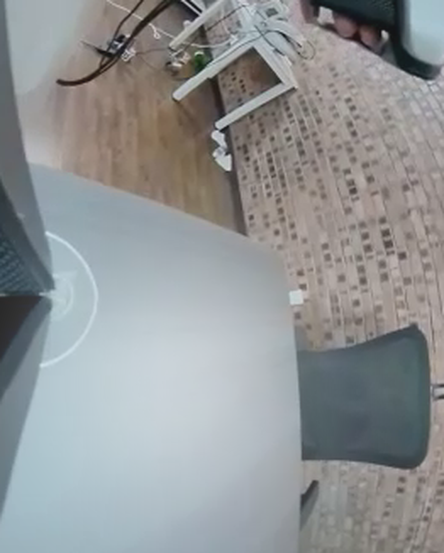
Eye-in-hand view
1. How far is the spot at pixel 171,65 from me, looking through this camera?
That's 175 cm.
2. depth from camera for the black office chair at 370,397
Maybe 83 cm.
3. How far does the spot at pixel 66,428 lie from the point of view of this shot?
It's roughly 18 cm from the lens.
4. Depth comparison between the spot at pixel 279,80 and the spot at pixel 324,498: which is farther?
It's the spot at pixel 279,80.
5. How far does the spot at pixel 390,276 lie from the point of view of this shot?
About 138 cm from the camera.
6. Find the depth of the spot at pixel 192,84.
165 cm or so.
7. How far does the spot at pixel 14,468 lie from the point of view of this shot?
I'd estimate 13 cm.
